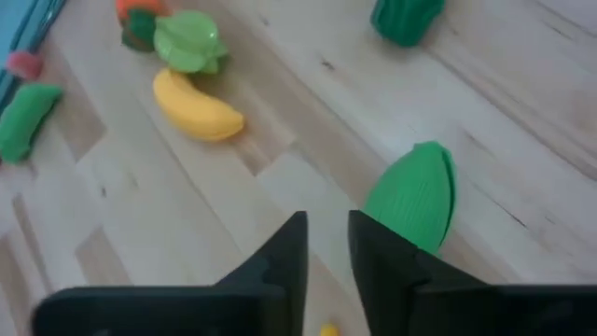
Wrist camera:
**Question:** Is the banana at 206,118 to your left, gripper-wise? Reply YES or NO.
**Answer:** YES

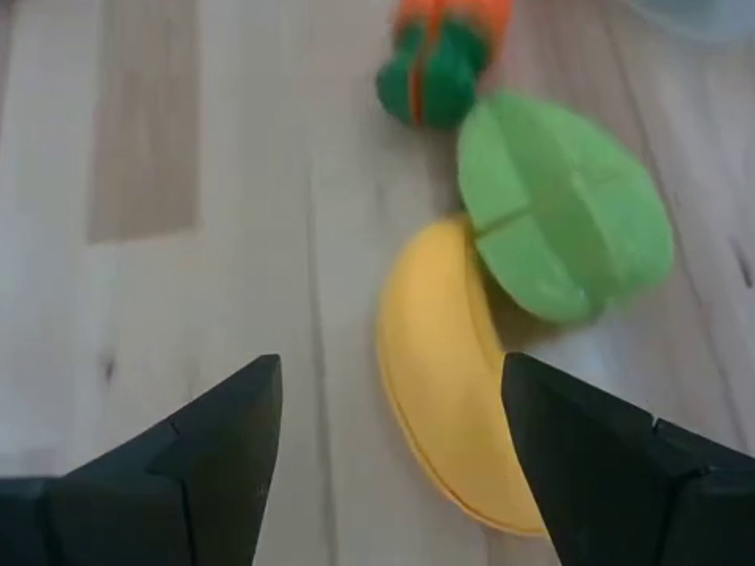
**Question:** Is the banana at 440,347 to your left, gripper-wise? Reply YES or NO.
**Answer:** NO

